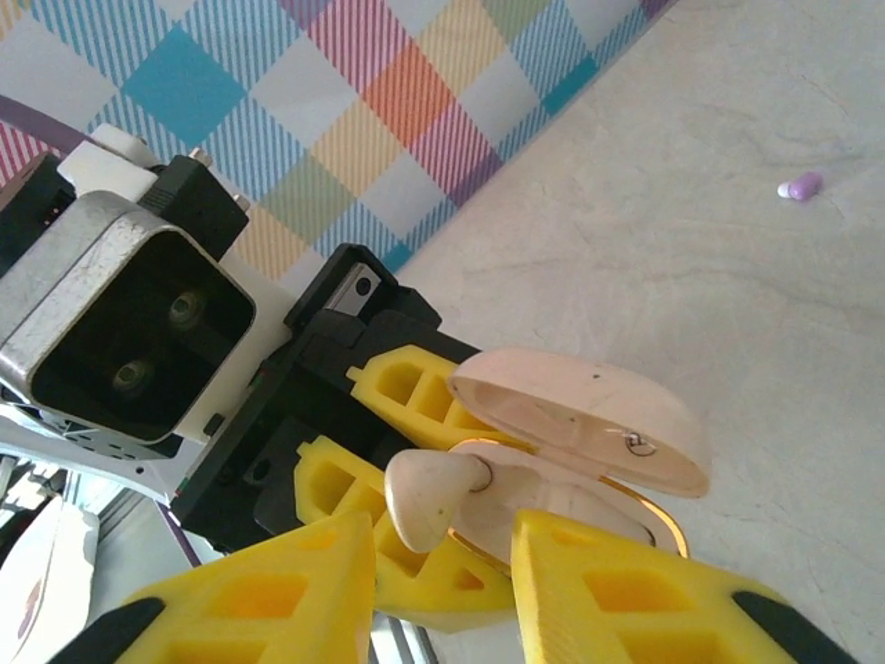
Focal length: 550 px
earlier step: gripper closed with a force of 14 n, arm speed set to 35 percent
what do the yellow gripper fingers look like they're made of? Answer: they look like they're made of plastic, possibly 3d printed.
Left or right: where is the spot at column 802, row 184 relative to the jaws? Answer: right
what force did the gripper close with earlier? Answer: 14 n
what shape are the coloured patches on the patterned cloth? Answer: they're squares turned on their corners, so they look like diamonds.
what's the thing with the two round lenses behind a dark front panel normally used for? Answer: it looks like a camera, which is normally used for capturing images of what's in front of it.
